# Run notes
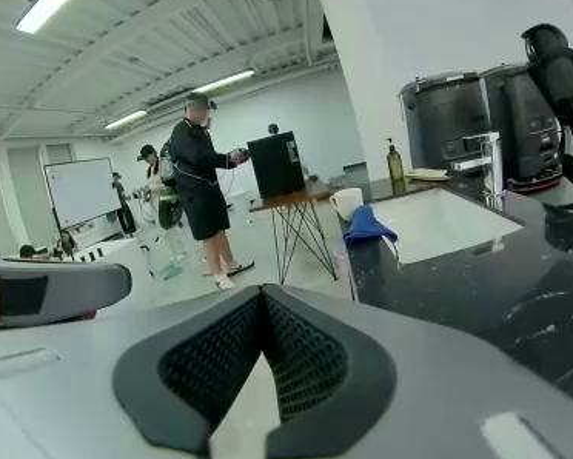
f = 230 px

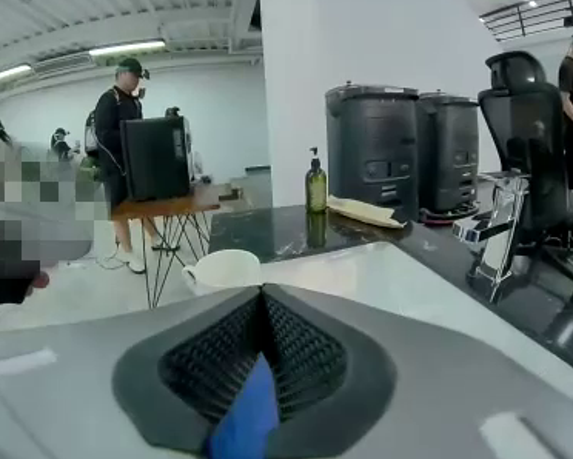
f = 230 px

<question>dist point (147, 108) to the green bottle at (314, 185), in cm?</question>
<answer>436.8 centimetres</answer>
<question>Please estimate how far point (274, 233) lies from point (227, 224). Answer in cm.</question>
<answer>13.9 centimetres</answer>
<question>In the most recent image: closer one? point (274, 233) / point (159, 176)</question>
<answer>point (274, 233)</answer>
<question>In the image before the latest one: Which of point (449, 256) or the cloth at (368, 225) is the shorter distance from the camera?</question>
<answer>point (449, 256)</answer>
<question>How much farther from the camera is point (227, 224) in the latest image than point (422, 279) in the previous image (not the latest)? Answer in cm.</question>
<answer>24.0 centimetres</answer>
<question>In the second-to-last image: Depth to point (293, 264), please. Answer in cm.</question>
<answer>237.6 centimetres</answer>
